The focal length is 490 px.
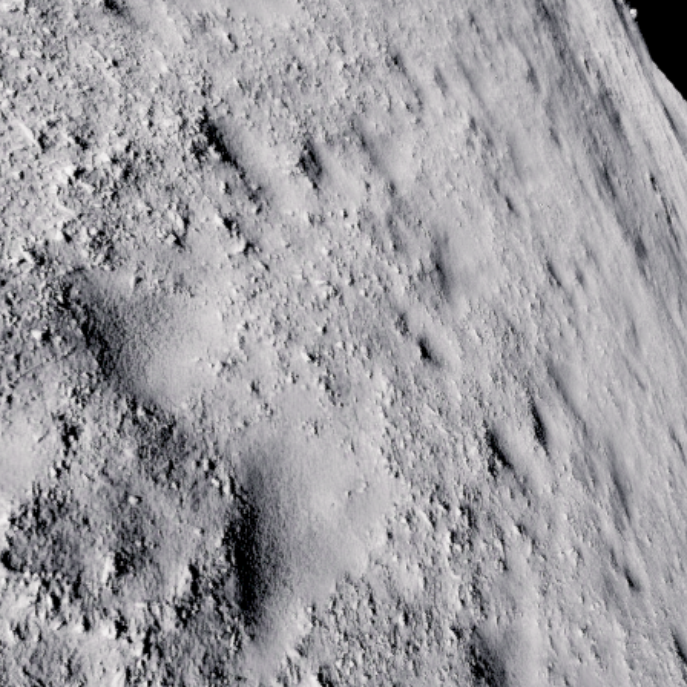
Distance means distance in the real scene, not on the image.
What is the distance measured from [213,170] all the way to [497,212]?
189 inches

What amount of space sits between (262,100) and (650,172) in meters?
16.8

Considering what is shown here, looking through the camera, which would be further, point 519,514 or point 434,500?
point 519,514

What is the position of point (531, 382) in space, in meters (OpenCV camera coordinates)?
(2.52, 0.53, 6.30)

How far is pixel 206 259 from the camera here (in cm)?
404

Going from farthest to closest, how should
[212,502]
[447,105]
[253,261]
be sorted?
1. [447,105]
2. [253,261]
3. [212,502]

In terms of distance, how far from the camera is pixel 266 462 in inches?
141

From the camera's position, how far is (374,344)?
4778 millimetres

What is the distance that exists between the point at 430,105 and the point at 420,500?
607cm

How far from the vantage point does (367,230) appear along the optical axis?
5.47 meters

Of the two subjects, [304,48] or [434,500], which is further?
[304,48]

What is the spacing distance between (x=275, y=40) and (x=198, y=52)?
126cm

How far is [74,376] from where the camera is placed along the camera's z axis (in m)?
3.11

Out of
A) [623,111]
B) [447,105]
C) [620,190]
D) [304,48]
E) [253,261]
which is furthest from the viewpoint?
[623,111]

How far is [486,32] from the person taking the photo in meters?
10.6

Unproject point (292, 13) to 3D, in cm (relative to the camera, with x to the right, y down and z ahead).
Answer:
(-57, -395, 633)

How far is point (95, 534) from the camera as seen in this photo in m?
2.76

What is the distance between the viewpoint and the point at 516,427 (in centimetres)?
564

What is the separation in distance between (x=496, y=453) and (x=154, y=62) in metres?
4.93

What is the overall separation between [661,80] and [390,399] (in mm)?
46145

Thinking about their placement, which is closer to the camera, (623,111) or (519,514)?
(519,514)

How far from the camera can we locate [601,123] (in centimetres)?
1451

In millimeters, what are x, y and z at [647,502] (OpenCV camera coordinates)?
(4762, 2483, 7053)
